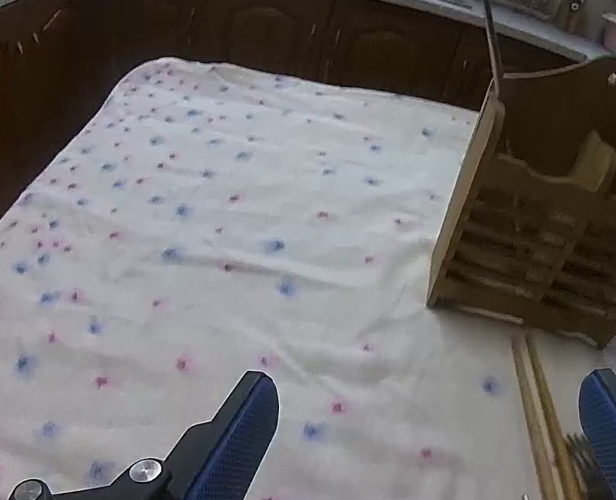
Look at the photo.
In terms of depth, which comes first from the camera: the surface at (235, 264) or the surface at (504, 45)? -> the surface at (235, 264)
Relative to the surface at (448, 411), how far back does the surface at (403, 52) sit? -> 918 millimetres
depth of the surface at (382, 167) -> 422 millimetres
